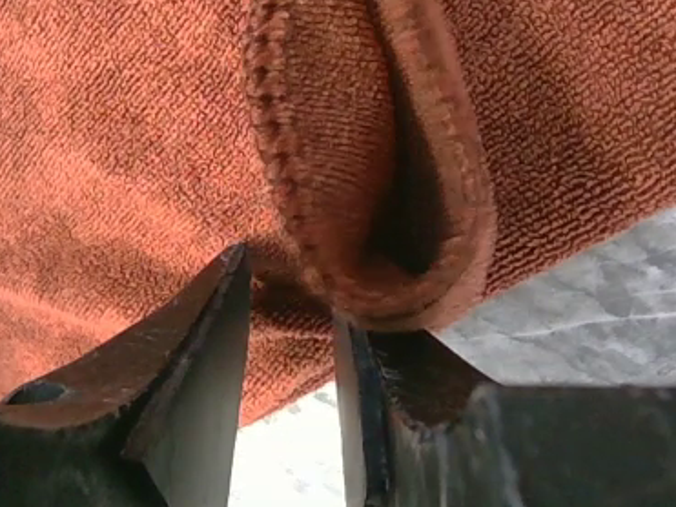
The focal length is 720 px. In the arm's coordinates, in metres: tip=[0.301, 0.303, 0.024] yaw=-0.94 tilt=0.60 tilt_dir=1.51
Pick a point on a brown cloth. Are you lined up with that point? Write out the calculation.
Brown cloth: pixel (407, 15)
Going straight down, the gripper lands at: (289, 263)
Gap right in the image ≈ 0.022 m
Gap up in the image ≈ 0.056 m
Image right, in the arm's axes = (cos(yaw), sin(yaw)) = (cos(-0.94), sin(-0.94)) = (0.590, -0.808)
Image up, in the arm's axes = (-sin(yaw), cos(yaw)) = (0.808, 0.590)
Move = gap right × image right + gap up × image up = 0.022 × (0.590, -0.808) + 0.056 × (0.808, 0.590) = (0.058, 0.015) m
Target = tip + move = (0.301, 0.303) + (0.058, 0.015) = (0.359, 0.318) m
Distance to move = √(0.058² + 0.015²) = 0.060 m
Lined up (within 0.02 m)? 0.060 ≥ 0.02, so no
